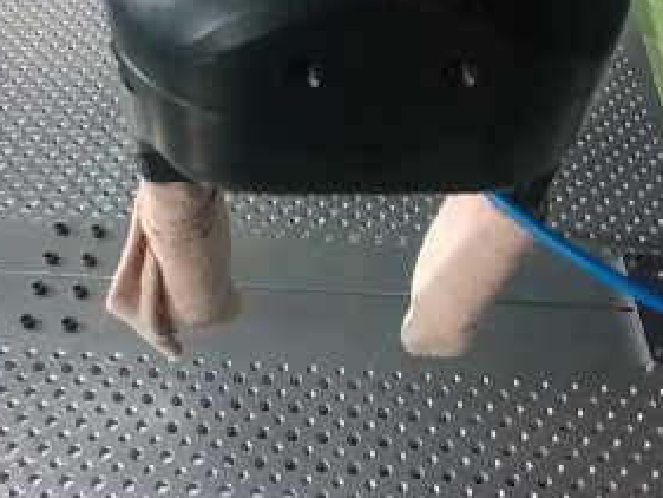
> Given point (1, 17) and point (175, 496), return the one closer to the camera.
point (175, 496)
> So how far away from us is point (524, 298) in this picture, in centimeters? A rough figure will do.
56
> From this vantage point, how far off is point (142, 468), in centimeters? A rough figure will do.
45
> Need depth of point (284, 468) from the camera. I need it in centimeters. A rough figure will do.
46
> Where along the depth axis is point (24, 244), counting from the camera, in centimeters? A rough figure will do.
56
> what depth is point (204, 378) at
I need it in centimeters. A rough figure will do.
49
